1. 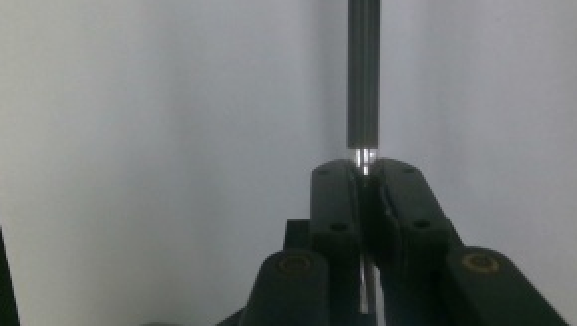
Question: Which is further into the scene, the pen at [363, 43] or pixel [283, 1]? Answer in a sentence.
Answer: Given the pen at [363, 43] and pixel [283, 1], the farther one from the lens is pixel [283, 1].

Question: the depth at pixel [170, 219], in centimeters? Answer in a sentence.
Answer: Pixel [170, 219] appears at a camera distance of 15.3 cm.

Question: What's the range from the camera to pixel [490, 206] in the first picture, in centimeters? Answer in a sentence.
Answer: Relative to the camera, pixel [490, 206] in the first picture sits at a depth of 13.8 cm.

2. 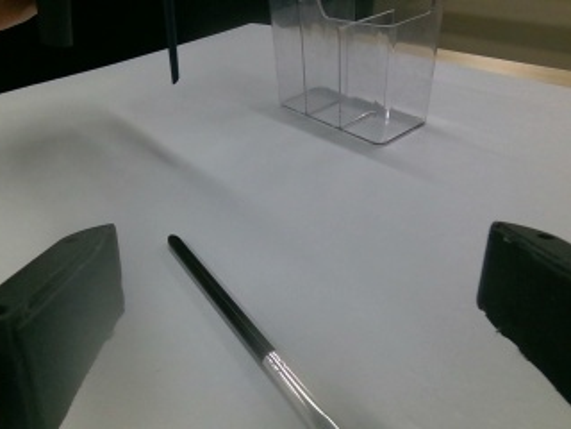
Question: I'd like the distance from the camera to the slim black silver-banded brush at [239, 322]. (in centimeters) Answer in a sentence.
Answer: Relative to the camera, the slim black silver-banded brush at [239, 322] sits at a depth of 17.5 cm.

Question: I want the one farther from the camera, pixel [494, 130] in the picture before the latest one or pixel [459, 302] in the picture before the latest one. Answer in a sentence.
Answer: Of pixel [494, 130] in the picture before the latest one and pixel [459, 302] in the picture before the latest one, the one with the larger depth is pixel [494, 130] in the picture before the latest one.

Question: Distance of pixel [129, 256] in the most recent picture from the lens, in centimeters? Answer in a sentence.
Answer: The depth of pixel [129, 256] in the most recent picture is 22.3 cm.

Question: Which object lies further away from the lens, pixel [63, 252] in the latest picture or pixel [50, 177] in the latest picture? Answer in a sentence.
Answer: Of pixel [63, 252] in the latest picture and pixel [50, 177] in the latest picture, the more distant from the viewpoint is pixel [50, 177] in the latest picture.

